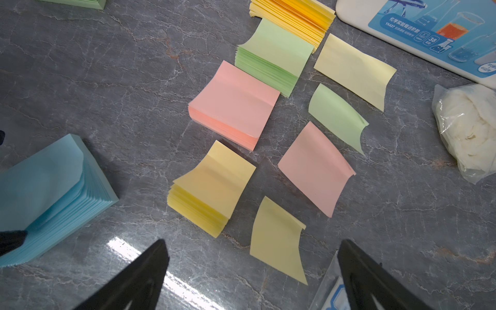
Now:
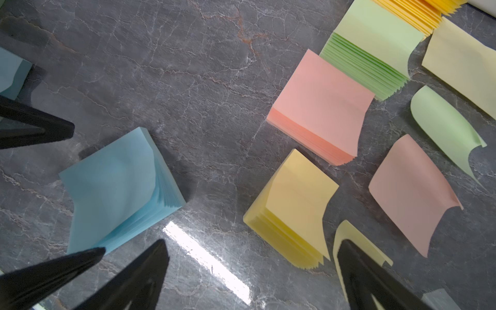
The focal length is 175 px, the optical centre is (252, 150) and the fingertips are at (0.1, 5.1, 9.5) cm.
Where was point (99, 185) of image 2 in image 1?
[22, 187]
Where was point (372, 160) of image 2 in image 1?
[286, 145]
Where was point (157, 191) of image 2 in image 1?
[81, 183]
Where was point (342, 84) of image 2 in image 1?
[253, 86]
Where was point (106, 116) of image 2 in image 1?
[38, 127]
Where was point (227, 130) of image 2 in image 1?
[158, 131]
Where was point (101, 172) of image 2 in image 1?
[27, 176]
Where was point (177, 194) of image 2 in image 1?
[107, 190]
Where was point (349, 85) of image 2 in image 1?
[259, 86]
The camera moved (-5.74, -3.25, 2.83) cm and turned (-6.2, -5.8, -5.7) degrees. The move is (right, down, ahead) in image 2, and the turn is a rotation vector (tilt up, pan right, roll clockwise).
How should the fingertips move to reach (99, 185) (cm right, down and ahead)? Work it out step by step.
Match in image 1: (22, 187)
Lens distortion: small
With the camera's turn undone = (22, 187) rotated by (6.2, 5.8, 5.7) degrees = (65, 145)
Shift in y = 145 - 185 = -40 px
Pixels from centre = 145 - 150 = -5 px
Depth = (focal length × move down - pixels from centre × move ahead) / shift = (175 × (-3.25) - (-5) × 2.83) / (-40) = (-568.75 - (-14.15)) / (-40) = -554.6 / (-40) = 13.9 cm
Right of the camera ≈ -12.2 cm
Down from the camera ≈ 2.6 cm
Offset = (right, down, depth) - fingertips = (-12.2, 2.6, 13.9) - (0.1, 5.1, 9.5) = (-12.3, -2.5, 4.4) cm
If I closed now, would that point be between the fingertips? no
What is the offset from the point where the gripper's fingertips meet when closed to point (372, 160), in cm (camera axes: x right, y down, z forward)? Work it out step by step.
Match in image 1: (286, 145)
Lens distortion: small
With the camera's turn undone = (286, 145) rotated by (6.2, 5.8, 5.7) degrees = (306, 130)
Shift in x = 306 - 372 = -66 px
Pixels from centre = 306 - 252 = 54 px
Depth = (focal length × move right - pixels from centre × move ahead) / shift = (175 × (-5.74) - 54 × 2.83) / (-66) = (-1004.5 - 152.82) / (-66) = -1157.32 / (-66) = 17.5 cm
Right of the camera = (x - centre x) × depth / focal length = (372 - 252) × 17.5 / 175 = 12.0 cm
Down from the camera = (y - centre y) × depth / focal length = (160 - 150) × 17.5 / 175 = 1.0 cm
Offset = (right, down, depth) - fingertips = (12.0, 1.0, 17.5) - (0.1, 5.1, 9.5) = (11.9, -4.1, 8.0) cm
If I closed now, would that point be between the fingertips? no
